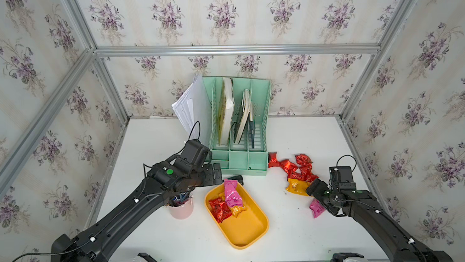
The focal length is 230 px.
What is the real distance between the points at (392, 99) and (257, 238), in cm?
79.2
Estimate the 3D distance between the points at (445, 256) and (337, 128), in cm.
85.6
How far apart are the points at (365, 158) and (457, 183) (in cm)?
43.9
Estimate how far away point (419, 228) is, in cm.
81.4
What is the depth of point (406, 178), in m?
0.876
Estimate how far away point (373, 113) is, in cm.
106.9
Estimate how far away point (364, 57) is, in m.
1.026
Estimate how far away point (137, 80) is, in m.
1.103
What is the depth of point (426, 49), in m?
0.790
